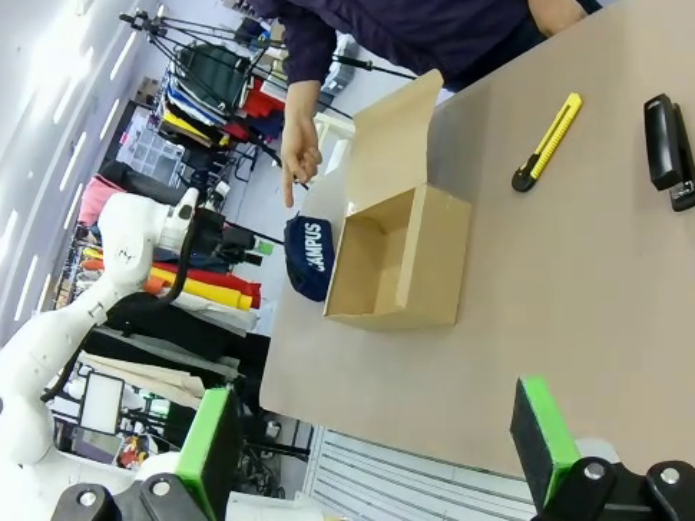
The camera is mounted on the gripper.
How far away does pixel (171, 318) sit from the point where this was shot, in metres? Roughly 2.176 metres.
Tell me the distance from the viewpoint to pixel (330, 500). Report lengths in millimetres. Roughly 1070 millimetres.
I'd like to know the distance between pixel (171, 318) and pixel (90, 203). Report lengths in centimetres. Roughly 65.1 centimetres.
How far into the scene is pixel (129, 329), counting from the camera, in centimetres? Roughly 212.7 centimetres.
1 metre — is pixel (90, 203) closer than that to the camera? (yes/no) No.
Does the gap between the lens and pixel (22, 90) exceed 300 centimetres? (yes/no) Yes.
